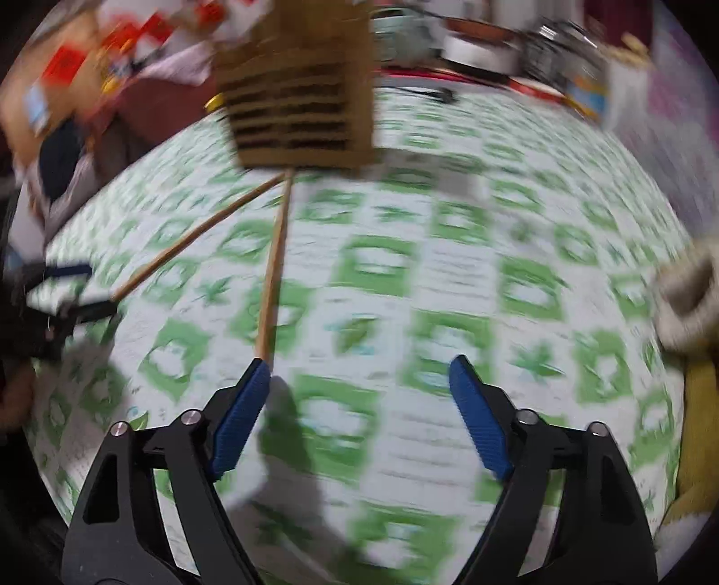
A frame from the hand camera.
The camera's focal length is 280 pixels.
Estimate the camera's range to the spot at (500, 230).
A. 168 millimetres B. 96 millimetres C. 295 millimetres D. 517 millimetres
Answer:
A.
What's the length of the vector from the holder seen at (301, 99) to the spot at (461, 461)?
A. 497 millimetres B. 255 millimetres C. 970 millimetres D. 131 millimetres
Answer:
B.
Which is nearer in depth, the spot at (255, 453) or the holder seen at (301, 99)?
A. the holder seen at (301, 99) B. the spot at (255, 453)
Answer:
B.
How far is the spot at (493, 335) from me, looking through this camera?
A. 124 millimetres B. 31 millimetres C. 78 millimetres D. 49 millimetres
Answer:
A.
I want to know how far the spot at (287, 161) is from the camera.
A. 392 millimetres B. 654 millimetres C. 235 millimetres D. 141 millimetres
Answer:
C.
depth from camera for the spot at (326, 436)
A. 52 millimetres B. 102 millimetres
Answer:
B.
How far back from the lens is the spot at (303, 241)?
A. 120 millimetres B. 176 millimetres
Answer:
B.
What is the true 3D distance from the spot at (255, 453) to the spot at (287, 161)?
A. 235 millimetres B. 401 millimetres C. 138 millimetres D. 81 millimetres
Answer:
A.
